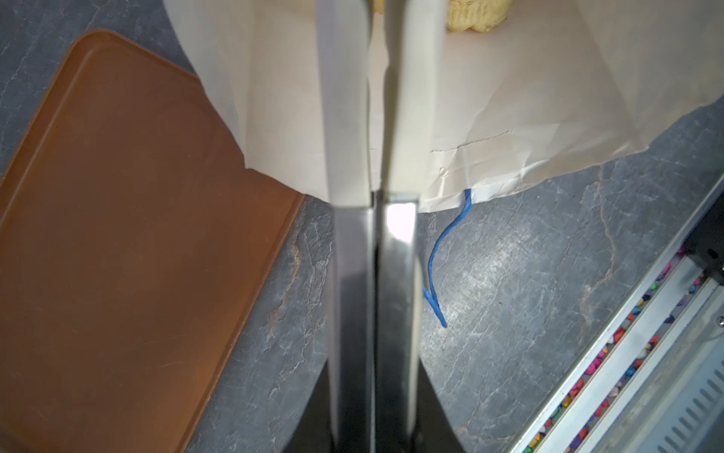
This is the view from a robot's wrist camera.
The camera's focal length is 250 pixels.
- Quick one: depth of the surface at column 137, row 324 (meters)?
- 0.247 meters
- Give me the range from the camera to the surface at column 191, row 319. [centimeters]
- 24.8 centimeters
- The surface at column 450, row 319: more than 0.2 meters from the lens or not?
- yes
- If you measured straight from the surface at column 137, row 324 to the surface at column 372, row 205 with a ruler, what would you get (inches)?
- 12.1 inches
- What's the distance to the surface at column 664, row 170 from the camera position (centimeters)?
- 25.3 centimeters
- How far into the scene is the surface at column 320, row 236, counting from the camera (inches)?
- 9.9 inches
